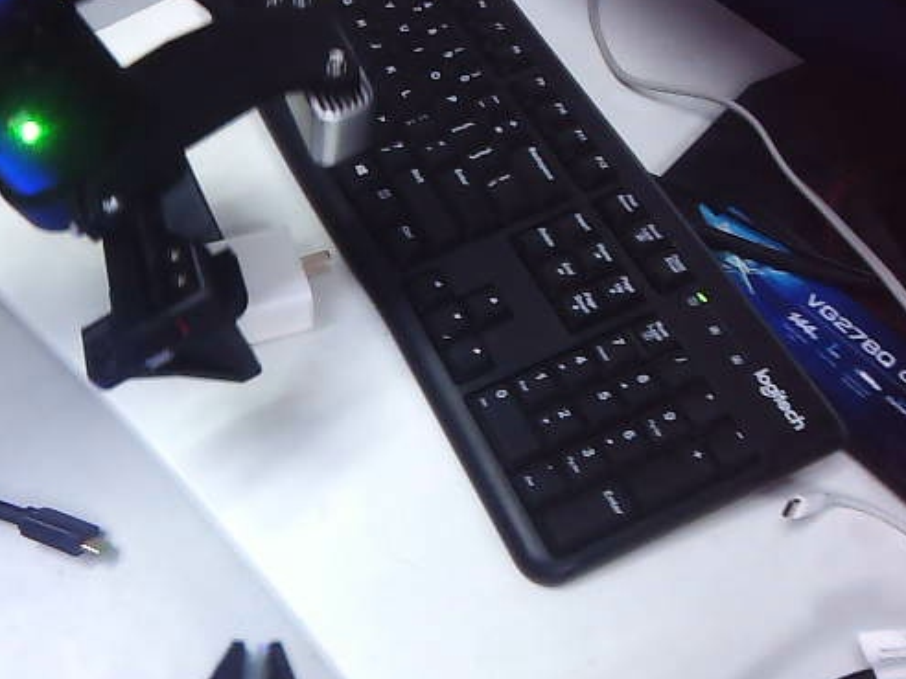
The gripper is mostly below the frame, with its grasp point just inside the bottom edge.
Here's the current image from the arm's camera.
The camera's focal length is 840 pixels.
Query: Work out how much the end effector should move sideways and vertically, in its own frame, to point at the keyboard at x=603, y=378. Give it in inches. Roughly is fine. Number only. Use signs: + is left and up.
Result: (-5, -5)
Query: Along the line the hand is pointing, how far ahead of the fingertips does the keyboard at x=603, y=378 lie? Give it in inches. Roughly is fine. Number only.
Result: 9
